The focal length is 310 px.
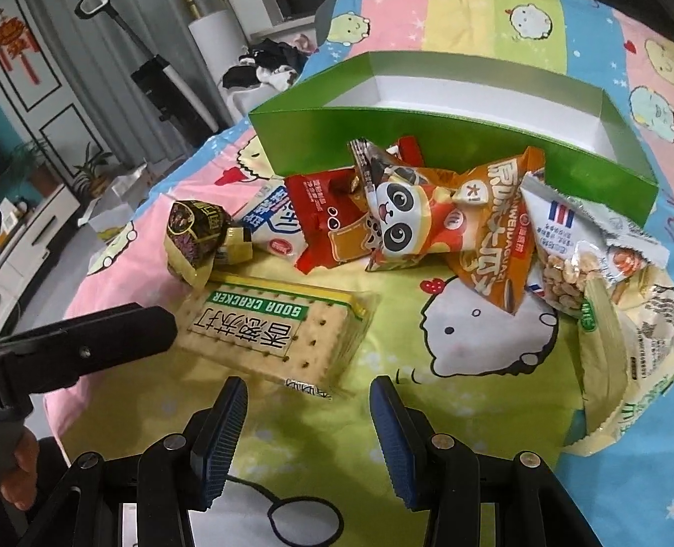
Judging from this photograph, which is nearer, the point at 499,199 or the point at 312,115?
the point at 499,199

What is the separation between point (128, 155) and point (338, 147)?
2287mm

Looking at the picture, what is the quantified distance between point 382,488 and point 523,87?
35.0cm

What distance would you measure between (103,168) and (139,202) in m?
1.540

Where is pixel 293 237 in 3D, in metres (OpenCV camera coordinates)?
(-0.028, -0.024, 0.198)

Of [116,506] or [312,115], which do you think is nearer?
[116,506]

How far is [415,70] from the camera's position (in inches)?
11.36

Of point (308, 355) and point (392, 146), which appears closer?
point (308, 355)

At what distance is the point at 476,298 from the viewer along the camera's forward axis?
0.500 ft

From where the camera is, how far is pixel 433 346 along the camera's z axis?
5.49 inches

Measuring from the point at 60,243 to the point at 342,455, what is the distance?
2162 mm

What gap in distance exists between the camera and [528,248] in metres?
0.128

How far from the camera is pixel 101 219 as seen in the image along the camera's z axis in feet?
2.336

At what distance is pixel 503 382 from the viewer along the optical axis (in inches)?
4.57

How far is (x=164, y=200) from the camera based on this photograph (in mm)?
270

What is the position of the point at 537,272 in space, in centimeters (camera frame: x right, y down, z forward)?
(9.8, -0.3, 12.9)

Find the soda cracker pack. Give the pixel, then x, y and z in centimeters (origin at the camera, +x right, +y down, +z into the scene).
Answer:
[270, 334], at (-3.1, 2.9, 14.1)

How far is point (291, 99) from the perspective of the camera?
0.787ft

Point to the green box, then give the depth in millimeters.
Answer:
(437,148), 152 millimeters
